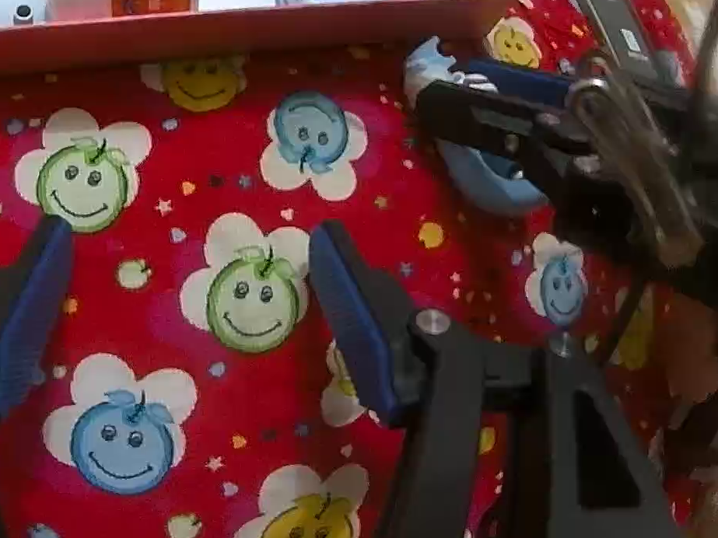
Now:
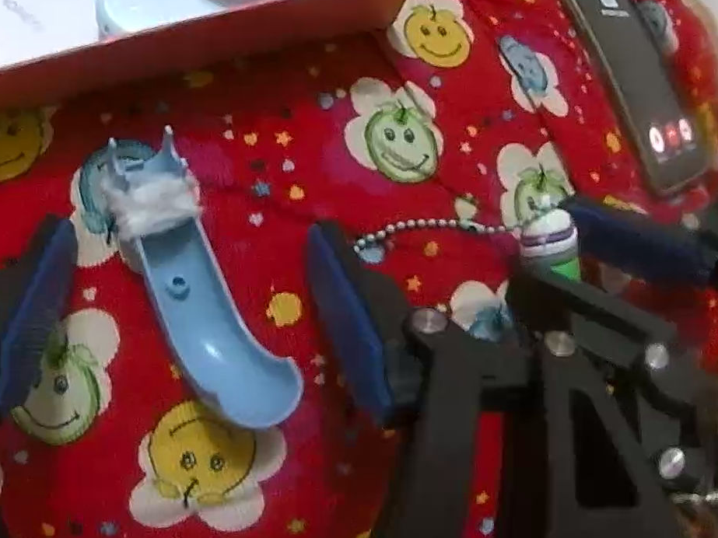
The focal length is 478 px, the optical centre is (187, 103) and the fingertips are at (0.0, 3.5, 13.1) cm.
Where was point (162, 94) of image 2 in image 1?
[334, 59]
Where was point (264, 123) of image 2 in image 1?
[406, 94]
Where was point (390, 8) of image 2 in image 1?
[491, 22]
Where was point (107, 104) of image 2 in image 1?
[292, 61]
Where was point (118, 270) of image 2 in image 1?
[311, 195]
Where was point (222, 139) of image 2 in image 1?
[379, 102]
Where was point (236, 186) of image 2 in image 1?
[393, 138]
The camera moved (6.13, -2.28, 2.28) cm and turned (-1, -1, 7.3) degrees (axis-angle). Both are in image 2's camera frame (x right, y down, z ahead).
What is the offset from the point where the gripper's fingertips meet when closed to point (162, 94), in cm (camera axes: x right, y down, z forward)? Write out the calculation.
In image 1: (334, 59)
Lens distortion: small
With the camera's turn undone = (334, 59) rotated by (1, 1, -7.3) degrees = (336, 31)
Disparity in x = 336 - 162 = 174 px
Pixels from centre = 336 - 187 = 149 px
Depth = (focal length × move right - pixels from centre × move ahead) / disparity = (478 × 6.13 - 149 × 2.28) / 174 = (2930.14 - 339.72) / 174 = 2590.42 / 174 = 14.9 cm
Right of the camera = (x - centre x) × depth / focal length = (162 - 187) × 14.9 / 478 = -0.8 cm
Down from the camera = (y - centre y) × depth / focal length = (94 - 103) × 14.9 / 478 = -0.3 cm
From the fingertips = (right, down, depth) - fingertips = (-0.8, -0.3, 14.9) - (0.0, 3.5, 13.1) = (-0.8, -3.8, 1.8) cm
Is that point where the fingertips would close? no
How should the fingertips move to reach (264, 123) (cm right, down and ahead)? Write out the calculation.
In image 1: (406, 94)
Lens distortion: too large to triangulate
Depth ≈ 14.1 cm
Right of the camera = (x - centre x) × depth / focal length = (264 - 187) × 14.1 / 478 = 2.3 cm
Down from the camera = (y - centre y) × depth / focal length = (123 - 103) × 14.1 / 478 = 0.6 cm
From the fingertips = (right, down, depth) - fingertips = (2.3, 0.6, 14.1) - (0.0, 3.5, 13.1) = (2.3, -2.9, 1.0) cm
Is that point where the fingertips would close? no
